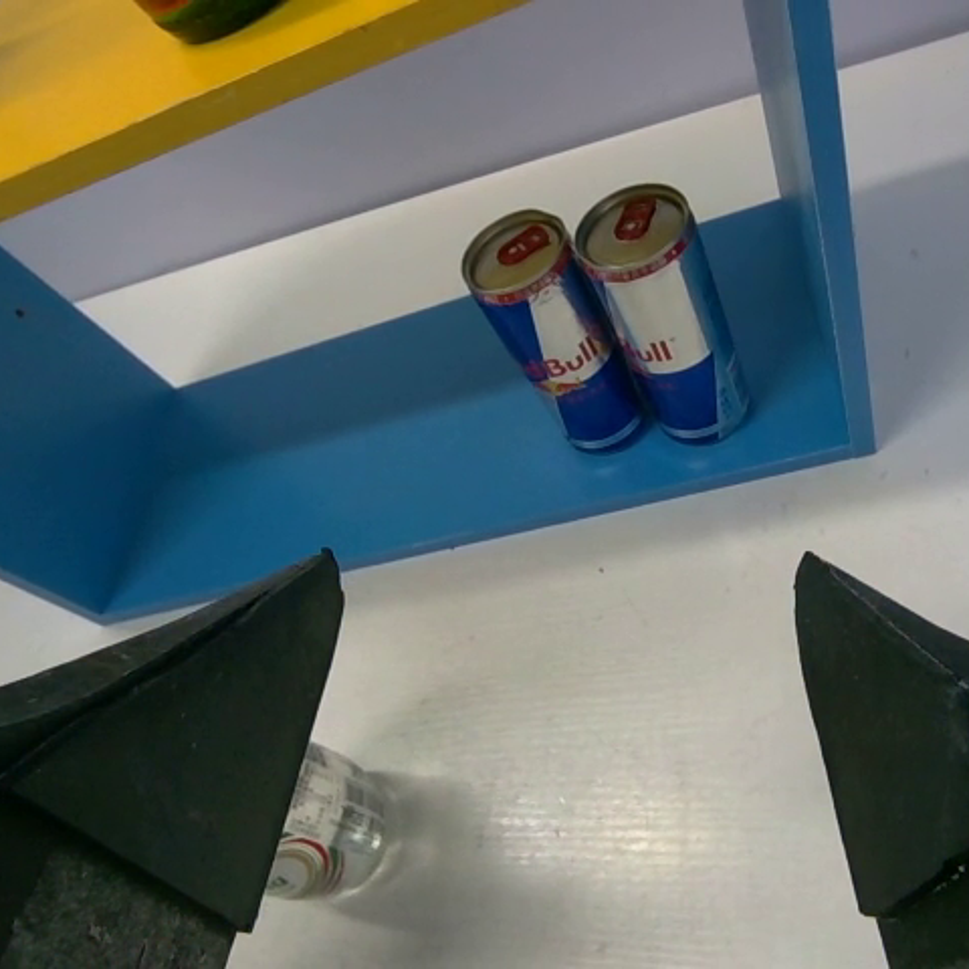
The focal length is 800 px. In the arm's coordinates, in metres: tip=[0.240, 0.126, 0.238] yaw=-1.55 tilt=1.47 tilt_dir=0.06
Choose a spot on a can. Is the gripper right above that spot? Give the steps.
Can: at (640, 251)
Where the gripper would land: (787, 816)
Gap right in the image ≈ -0.010 m
Gap up in the image ≈ 0.196 m
Image right, in the arm's axes = (cos(yaw), sin(yaw)) = (cos(-1.55), sin(-1.55)) = (0.021, -1.000)
Image up, in the arm's axes = (-sin(yaw), cos(yaw)) = (1.000, 0.021)
Move = gap right × image right + gap up × image up = -0.010 × (0.021, -1.000) + 0.196 × (1.000, 0.021) = (0.196, 0.014) m
Target = tip + move = (0.240, 0.126) + (0.196, 0.014) = (0.436, 0.140) m
Distance to move = √(0.196² + 0.014²) = 0.196 m
Lined up (within 0.02 m)? 0.196 ≥ 0.02, so no
